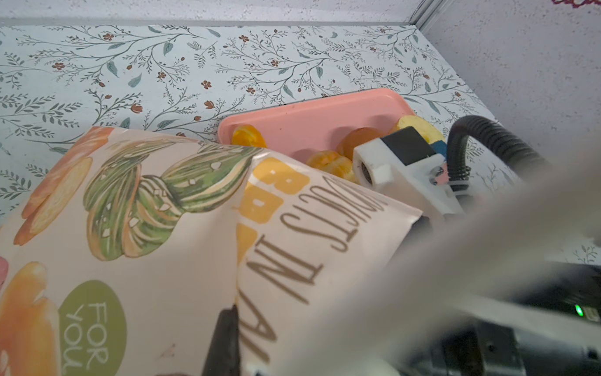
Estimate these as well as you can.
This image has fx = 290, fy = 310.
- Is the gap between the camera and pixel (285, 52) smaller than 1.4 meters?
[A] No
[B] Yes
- B
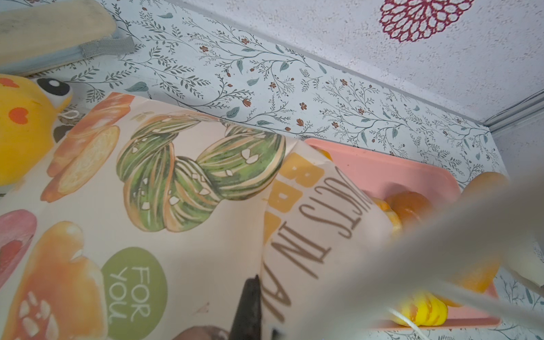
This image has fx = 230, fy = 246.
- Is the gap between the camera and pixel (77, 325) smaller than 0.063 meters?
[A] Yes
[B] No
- B
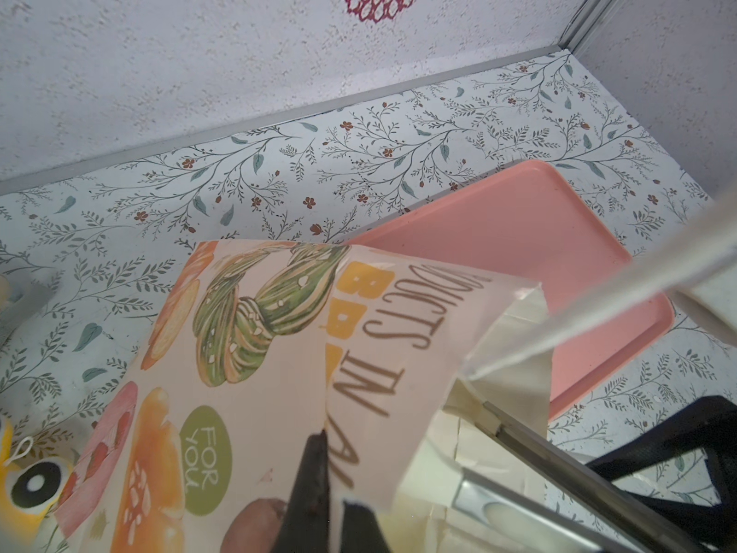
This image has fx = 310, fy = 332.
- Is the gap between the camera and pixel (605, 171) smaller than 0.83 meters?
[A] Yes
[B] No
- A
